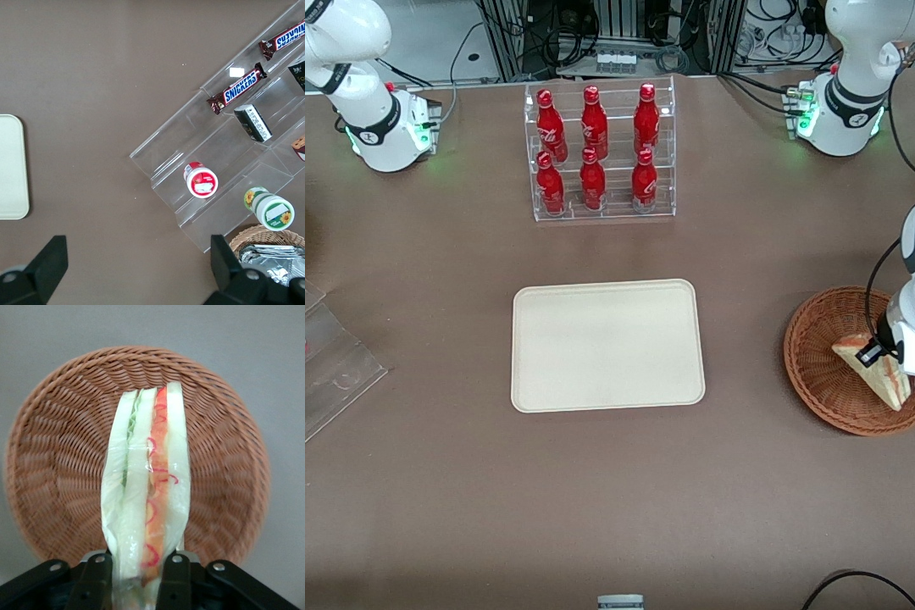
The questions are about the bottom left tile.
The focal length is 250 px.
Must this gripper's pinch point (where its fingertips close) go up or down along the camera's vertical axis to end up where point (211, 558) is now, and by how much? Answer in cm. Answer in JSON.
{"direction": "down", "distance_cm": 6.4}

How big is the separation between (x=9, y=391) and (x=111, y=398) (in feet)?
0.46

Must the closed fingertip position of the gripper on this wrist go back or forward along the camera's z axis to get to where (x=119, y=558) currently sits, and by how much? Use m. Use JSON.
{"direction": "back", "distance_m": 0.041}

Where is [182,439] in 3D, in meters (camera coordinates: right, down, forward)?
(0.018, -0.011, 0.146)

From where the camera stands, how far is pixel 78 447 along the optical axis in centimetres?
31.4

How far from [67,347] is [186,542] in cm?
28.7

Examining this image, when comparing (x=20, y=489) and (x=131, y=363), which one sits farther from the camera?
(x=20, y=489)

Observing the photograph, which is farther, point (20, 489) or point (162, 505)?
point (20, 489)

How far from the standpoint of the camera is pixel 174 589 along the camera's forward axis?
88 millimetres

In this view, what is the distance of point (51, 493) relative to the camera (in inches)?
12.71

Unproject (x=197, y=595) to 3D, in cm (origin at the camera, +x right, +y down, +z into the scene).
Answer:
(2.0, 6.0, 10.5)

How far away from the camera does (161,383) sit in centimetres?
27.5

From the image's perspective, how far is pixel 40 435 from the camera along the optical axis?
295 millimetres

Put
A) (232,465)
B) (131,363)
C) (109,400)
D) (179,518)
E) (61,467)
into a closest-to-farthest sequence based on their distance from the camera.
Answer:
1. (179,518)
2. (131,363)
3. (232,465)
4. (109,400)
5. (61,467)

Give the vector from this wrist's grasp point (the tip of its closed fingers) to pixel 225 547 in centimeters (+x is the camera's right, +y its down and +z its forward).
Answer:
(8.8, 4.8, 11.1)

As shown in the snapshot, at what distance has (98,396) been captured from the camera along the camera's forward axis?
298mm

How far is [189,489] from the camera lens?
0.443 ft

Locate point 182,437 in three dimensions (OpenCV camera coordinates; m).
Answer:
(0.018, -0.012, 0.146)

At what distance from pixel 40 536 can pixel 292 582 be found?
0.33 meters

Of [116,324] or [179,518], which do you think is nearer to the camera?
[179,518]

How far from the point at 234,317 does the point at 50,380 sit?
0.22m

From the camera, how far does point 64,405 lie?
11.42 inches

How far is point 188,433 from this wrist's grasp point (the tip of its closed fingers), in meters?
0.16

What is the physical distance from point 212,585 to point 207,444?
20.3cm

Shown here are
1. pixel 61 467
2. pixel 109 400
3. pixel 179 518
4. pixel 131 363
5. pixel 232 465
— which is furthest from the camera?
pixel 61 467

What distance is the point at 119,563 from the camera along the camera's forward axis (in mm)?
122
